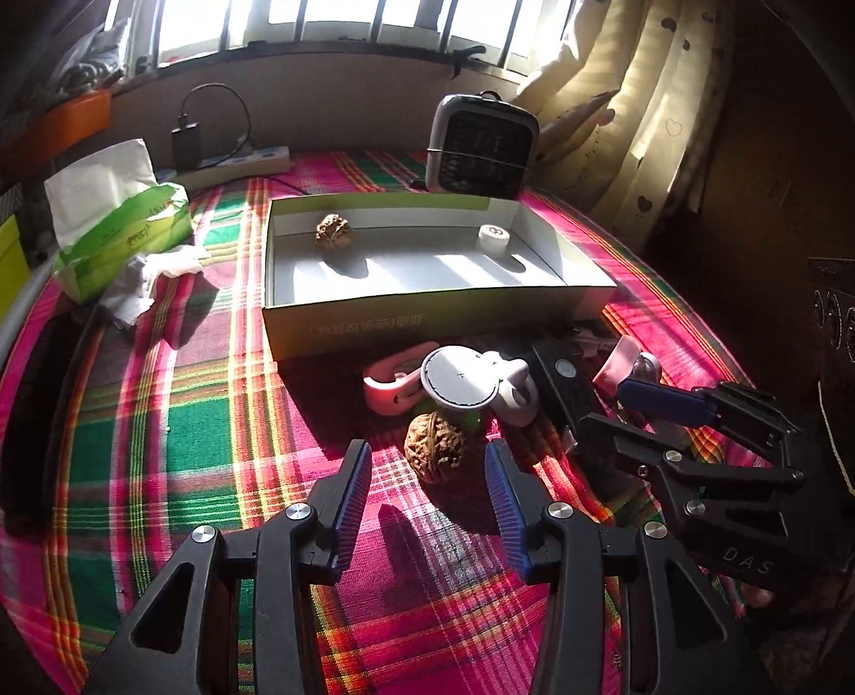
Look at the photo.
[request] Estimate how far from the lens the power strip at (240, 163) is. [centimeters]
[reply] 32.5 centimeters
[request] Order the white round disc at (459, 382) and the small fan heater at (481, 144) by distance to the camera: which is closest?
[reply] The white round disc
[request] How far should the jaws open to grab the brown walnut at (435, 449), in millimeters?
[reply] 26 millimeters
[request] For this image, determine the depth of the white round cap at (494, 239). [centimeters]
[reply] 26.3 centimeters
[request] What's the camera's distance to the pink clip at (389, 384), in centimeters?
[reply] 14.1 centimeters
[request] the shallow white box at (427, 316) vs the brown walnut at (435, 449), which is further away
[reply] The shallow white box
